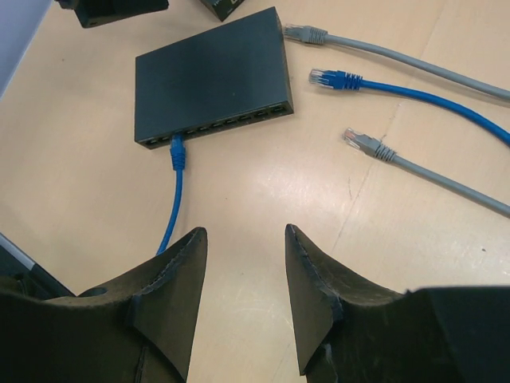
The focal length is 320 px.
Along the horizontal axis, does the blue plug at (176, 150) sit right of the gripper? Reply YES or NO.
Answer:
NO.
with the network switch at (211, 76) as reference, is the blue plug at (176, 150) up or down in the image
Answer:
down
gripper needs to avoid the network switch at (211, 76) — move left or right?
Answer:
right
